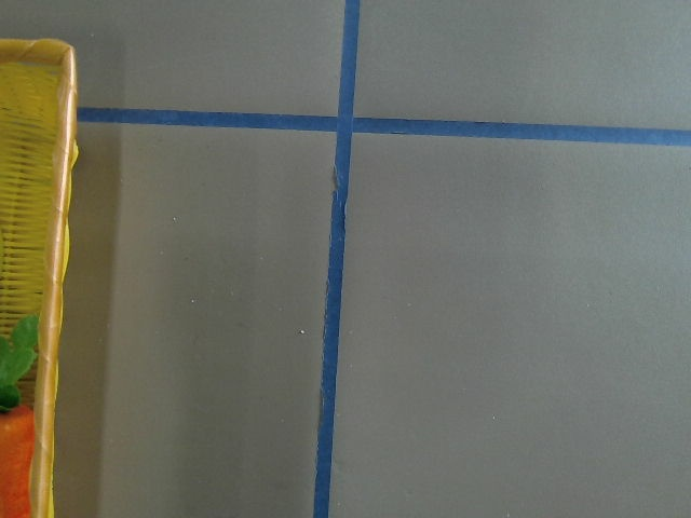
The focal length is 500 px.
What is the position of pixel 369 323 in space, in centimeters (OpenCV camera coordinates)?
(1.5, 4.4, 33.5)

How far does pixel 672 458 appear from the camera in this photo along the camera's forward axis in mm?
323

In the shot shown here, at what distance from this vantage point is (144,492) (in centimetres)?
34.1

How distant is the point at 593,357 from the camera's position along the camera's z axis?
326mm

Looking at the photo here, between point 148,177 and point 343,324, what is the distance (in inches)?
6.58

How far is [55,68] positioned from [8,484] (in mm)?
254

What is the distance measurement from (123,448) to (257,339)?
0.119 metres

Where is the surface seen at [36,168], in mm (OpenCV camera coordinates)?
(-212, -60, 339)

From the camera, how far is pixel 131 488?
341 millimetres

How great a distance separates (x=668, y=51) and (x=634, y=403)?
0.760 ft

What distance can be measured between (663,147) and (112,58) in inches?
14.80

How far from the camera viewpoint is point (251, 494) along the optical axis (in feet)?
1.107

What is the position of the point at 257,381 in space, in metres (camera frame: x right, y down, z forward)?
(-0.060, 0.084, 0.338)

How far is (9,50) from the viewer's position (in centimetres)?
28.3

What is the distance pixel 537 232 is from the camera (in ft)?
1.081

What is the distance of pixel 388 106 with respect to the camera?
1.102ft

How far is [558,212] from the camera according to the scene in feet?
1.079

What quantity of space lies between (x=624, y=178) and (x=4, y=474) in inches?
17.12
